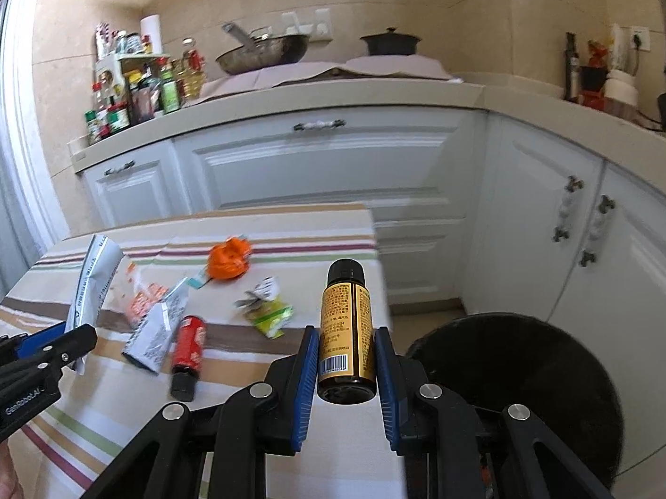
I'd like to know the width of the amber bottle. ~2.2 centimetres
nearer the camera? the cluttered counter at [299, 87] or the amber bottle the amber bottle
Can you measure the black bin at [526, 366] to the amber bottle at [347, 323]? ~31.6 centimetres
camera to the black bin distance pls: ~30.6 centimetres
